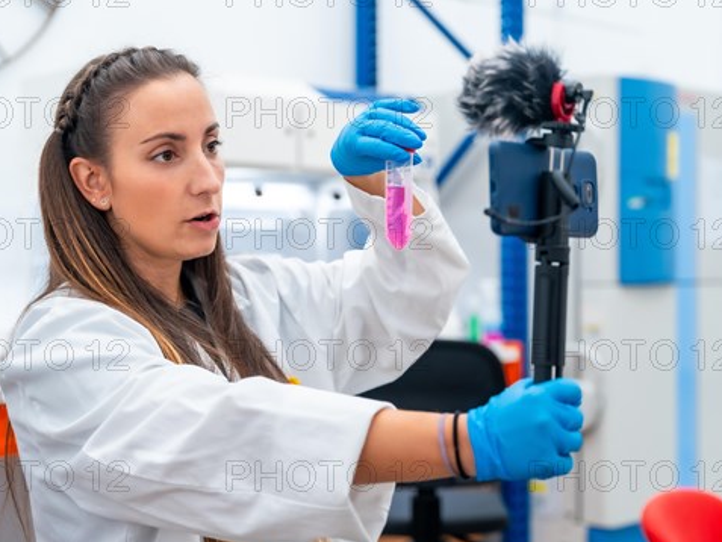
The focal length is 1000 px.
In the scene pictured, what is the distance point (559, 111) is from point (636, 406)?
2040 millimetres

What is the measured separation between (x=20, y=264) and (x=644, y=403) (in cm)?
183

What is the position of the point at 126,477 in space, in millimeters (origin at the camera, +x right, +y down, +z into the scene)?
(-231, 203, 983)

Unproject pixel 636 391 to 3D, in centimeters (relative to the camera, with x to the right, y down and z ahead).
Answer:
(82, 36, 294)

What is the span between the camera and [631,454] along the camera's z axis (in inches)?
116

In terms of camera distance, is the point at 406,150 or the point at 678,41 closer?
the point at 406,150

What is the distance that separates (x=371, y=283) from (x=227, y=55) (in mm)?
1947

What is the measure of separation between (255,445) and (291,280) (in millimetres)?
550

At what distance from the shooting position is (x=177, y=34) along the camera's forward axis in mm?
3069

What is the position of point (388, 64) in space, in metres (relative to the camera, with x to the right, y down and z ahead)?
(0.10, -0.78, 3.78)

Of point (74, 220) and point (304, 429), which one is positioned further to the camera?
point (74, 220)

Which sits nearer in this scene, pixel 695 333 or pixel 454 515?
pixel 454 515

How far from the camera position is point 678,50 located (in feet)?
12.2

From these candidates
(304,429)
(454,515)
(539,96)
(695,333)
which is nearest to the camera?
(304,429)

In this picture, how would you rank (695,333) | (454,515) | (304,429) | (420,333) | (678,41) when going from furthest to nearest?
(678,41), (695,333), (454,515), (420,333), (304,429)

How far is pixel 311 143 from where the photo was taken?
2767 mm

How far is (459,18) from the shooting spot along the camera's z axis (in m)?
3.78

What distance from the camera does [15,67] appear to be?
2661mm

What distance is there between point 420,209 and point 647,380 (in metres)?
1.78

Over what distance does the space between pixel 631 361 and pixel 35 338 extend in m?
2.14

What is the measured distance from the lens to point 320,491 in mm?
927

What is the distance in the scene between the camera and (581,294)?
293 centimetres

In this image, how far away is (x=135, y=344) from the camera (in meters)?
1.08
